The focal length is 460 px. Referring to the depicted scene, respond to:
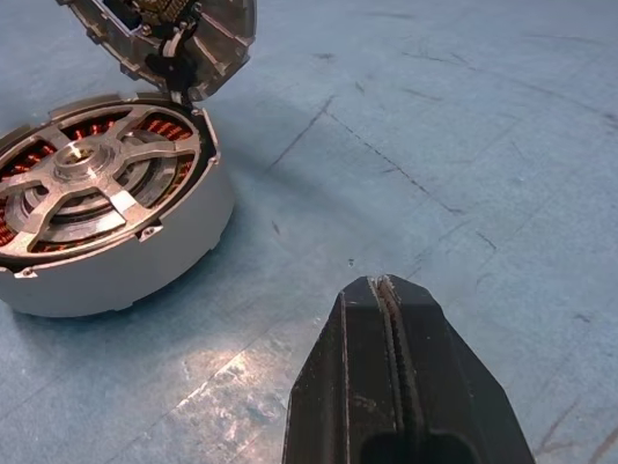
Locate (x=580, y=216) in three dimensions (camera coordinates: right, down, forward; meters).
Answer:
(0.096, -0.005, 0.159)

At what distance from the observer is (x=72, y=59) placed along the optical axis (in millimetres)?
298

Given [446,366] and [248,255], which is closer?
[446,366]

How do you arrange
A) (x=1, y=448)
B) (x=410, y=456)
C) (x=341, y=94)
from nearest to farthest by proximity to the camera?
1. (x=410, y=456)
2. (x=1, y=448)
3. (x=341, y=94)

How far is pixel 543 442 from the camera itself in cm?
11.1

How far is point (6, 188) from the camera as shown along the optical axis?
16.3cm

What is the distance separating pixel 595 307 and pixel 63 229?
0.166 m

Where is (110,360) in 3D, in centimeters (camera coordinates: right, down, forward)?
(-6.2, 4.0, 14.3)

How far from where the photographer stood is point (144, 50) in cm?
17.6

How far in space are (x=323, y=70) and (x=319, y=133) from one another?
0.192ft

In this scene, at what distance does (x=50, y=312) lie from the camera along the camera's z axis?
0.144m

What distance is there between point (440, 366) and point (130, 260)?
0.100 metres

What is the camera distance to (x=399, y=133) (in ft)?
0.674

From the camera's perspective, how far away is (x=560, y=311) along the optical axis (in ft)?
0.441

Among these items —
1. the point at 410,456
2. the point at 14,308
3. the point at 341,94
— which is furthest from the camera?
the point at 341,94

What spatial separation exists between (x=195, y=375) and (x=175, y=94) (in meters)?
0.107

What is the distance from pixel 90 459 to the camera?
0.403 feet

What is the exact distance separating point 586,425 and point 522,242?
62 mm

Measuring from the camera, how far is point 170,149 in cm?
16.9

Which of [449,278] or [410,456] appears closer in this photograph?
[410,456]

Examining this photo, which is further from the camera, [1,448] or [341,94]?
[341,94]

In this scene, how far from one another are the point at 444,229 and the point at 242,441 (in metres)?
0.097

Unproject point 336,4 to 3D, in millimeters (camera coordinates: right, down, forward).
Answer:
(19, -156, 314)
